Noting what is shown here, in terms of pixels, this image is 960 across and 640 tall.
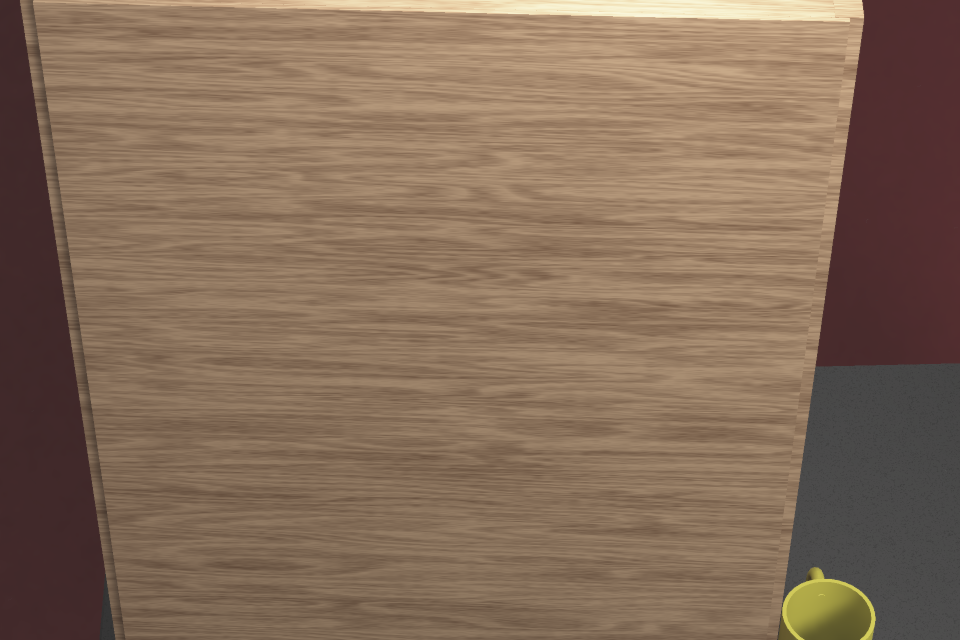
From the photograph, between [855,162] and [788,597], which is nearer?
[788,597]

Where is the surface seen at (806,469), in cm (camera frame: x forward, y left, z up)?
(212.3, -27.4, -12.6)

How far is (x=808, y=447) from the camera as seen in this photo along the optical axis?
2.142 metres

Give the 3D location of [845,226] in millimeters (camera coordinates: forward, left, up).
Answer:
(3261, -471, 121)

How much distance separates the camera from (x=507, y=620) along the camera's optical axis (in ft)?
6.095

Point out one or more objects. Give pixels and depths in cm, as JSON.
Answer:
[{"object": "mug", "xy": [826, 611], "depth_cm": 193.2}]

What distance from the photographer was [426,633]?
1871mm

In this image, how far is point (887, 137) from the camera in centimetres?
338.9

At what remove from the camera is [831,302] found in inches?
124.36

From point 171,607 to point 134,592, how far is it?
1.20 inches

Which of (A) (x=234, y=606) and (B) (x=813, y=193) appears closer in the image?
(B) (x=813, y=193)

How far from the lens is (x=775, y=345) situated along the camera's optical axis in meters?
1.652

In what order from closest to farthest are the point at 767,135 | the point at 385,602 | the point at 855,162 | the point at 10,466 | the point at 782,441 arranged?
the point at 767,135, the point at 782,441, the point at 385,602, the point at 10,466, the point at 855,162

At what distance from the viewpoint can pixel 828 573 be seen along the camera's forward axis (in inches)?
80.39

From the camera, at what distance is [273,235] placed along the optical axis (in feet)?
5.243

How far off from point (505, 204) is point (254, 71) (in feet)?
0.595

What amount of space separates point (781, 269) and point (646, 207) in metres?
0.101

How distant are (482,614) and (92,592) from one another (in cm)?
105.9
